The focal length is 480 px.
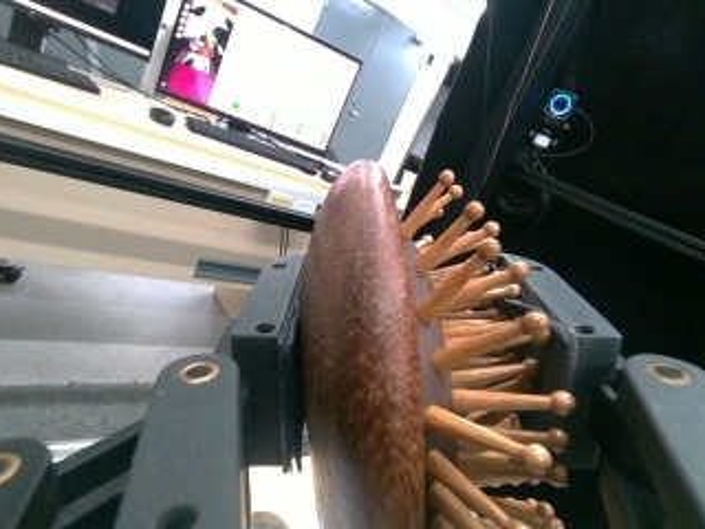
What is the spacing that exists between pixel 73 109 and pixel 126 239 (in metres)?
0.365

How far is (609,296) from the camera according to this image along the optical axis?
1.238 meters

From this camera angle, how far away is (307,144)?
1765 mm

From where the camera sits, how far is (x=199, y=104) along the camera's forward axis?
1547mm

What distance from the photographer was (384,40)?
176.97 inches

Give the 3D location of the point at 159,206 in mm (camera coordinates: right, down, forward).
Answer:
(-526, -160, 1301)

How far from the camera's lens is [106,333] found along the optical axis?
5.170 ft

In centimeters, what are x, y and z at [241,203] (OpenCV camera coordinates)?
(-24.8, -13.6, 106.6)

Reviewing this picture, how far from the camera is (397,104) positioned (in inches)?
189.85

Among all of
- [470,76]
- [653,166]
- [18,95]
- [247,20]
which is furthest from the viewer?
[247,20]

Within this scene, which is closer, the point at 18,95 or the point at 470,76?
the point at 18,95

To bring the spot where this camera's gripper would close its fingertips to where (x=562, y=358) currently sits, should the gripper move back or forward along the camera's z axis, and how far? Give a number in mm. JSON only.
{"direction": "back", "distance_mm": 26}

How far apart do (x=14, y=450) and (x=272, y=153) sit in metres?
1.557

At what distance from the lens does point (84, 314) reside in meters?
1.620

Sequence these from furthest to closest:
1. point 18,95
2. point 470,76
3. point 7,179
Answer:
1. point 470,76
2. point 7,179
3. point 18,95

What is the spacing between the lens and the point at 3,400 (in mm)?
1184

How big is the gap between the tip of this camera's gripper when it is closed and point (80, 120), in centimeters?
119.2

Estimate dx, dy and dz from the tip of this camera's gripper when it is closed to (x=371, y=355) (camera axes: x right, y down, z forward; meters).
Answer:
(-0.008, 0.008, -0.039)

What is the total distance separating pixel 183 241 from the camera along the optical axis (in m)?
1.392

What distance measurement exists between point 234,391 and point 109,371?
156.3cm

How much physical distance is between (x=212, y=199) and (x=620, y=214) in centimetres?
96.2

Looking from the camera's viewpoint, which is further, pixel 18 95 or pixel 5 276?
pixel 5 276

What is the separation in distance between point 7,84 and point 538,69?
1266 millimetres

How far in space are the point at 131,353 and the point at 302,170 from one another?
81.9 cm

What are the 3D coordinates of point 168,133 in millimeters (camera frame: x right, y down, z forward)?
(-482, -344, 1247)

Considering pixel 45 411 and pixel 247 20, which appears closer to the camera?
pixel 45 411

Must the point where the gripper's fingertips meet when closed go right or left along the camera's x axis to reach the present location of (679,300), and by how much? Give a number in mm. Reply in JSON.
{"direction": "right", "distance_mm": 742}
